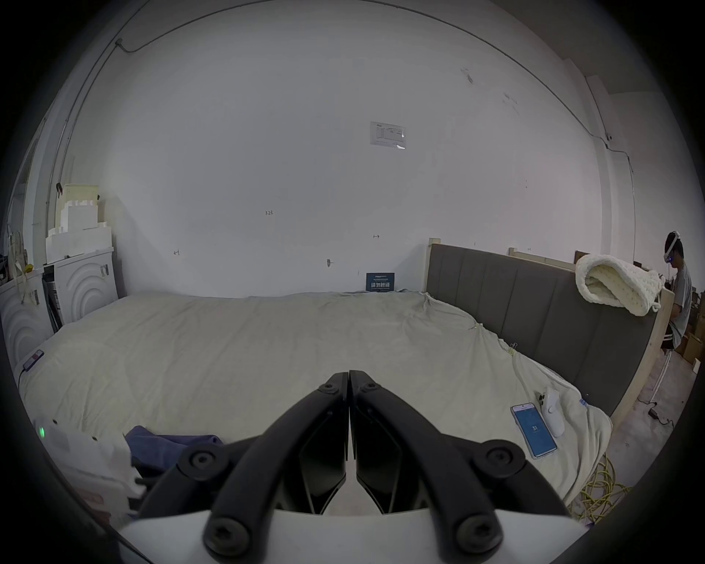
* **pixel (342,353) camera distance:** 0.591 metres.
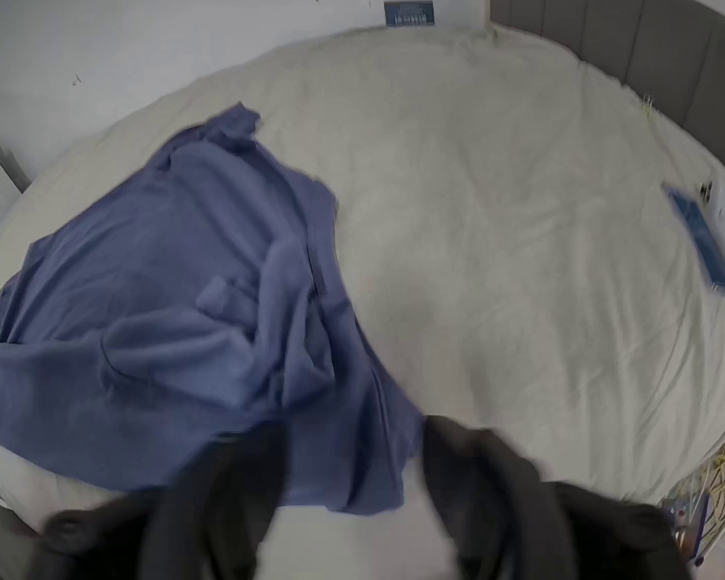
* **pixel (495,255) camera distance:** 0.196 metres.
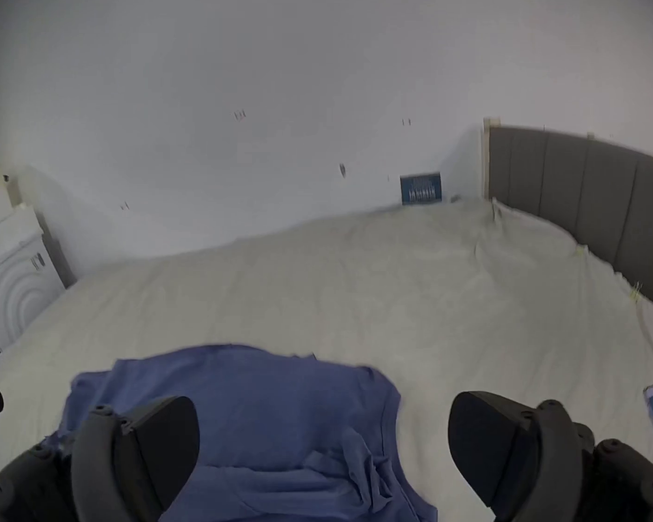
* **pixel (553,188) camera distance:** 0.547 metres.
